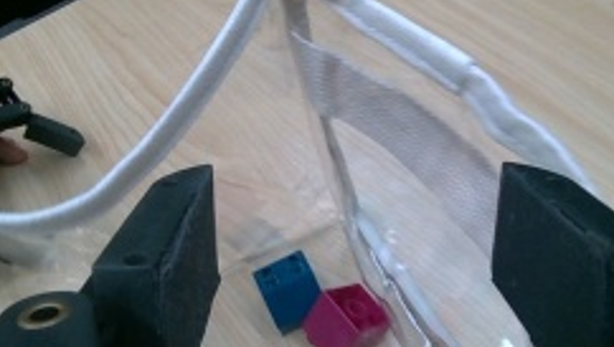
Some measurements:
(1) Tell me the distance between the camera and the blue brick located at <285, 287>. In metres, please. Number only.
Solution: 0.306
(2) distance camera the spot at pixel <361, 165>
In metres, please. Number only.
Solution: 0.385
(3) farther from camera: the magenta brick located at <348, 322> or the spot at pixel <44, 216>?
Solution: magenta brick located at <348, 322>
